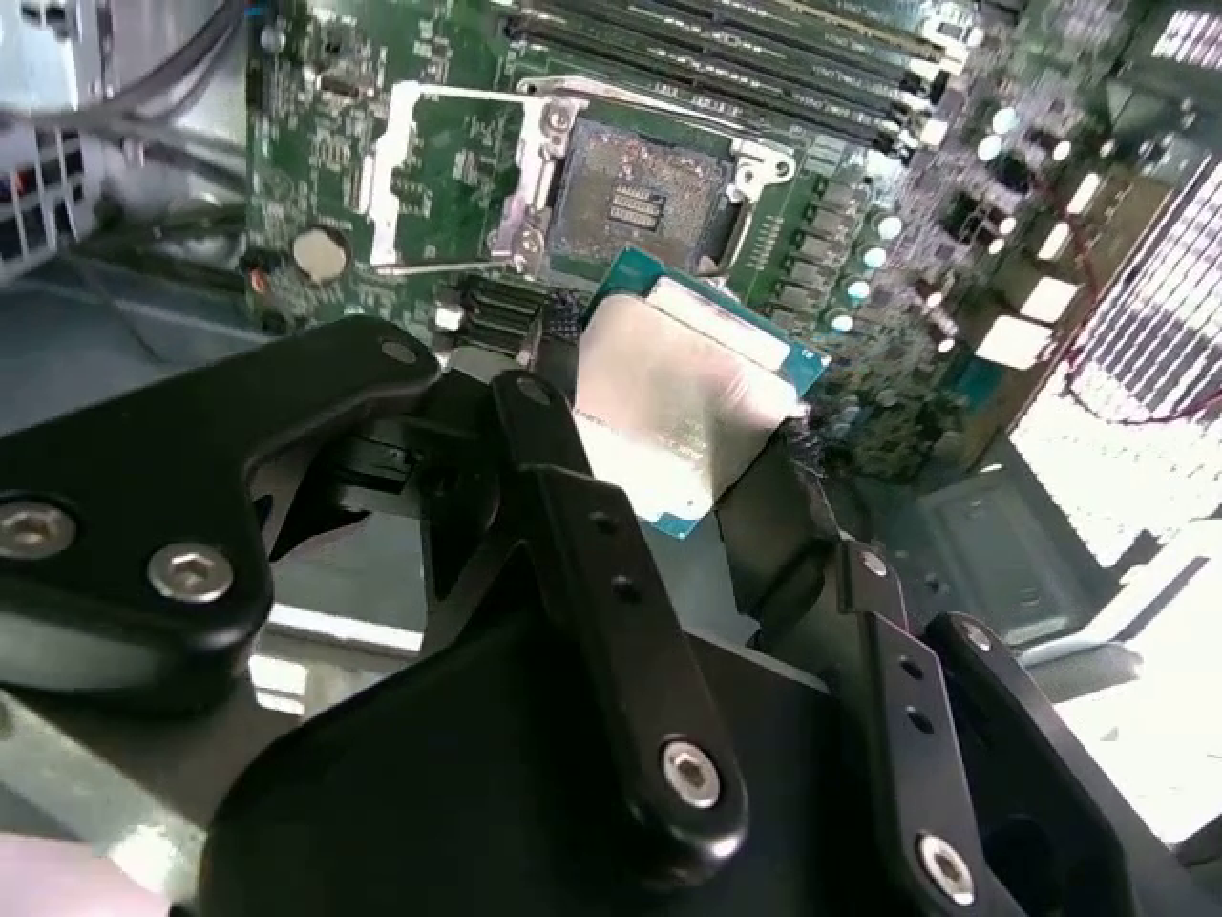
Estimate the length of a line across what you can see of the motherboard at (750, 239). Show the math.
True size ≈ 30.2 cm
Endpoints: (251, 239), (1047, 239)
Size in pixels = 1047 - 251 = 796 px
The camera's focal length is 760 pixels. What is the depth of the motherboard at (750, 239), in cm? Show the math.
Depth = focal length · true size / size in pixels = 760 · 30.2 / 796 = 28.8 cm
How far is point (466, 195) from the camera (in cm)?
28.4
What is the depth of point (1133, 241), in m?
0.256
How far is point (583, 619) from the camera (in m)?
0.071
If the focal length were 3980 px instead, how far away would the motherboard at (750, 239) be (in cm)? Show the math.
Depth = focal length · true size / size in pixels = 3980 · 30.2 / 796 = 151.0 cm
